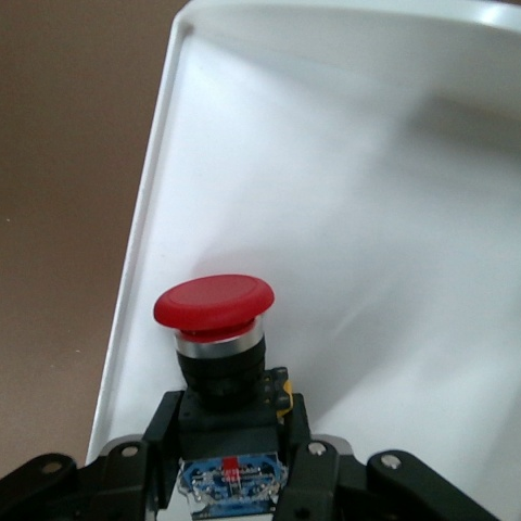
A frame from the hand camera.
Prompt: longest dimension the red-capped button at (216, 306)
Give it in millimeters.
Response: about 38 millimeters

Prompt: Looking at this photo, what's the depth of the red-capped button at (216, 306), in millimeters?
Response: about 129 millimeters

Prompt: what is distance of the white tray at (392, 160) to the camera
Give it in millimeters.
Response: about 147 millimeters

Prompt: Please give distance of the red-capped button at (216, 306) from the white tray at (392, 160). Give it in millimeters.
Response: about 80 millimeters

